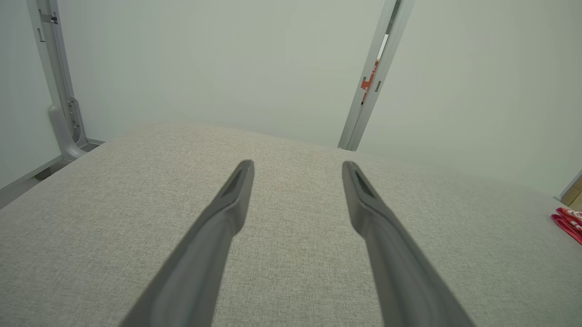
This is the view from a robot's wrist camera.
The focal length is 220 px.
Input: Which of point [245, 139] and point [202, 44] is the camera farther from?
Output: point [202, 44]
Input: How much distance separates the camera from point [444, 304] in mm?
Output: 52
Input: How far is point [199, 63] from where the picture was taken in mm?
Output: 710
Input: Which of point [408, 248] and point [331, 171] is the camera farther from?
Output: point [331, 171]
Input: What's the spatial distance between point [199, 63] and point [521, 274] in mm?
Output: 864
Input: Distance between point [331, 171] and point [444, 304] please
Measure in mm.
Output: 341
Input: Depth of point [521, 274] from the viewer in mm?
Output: 264
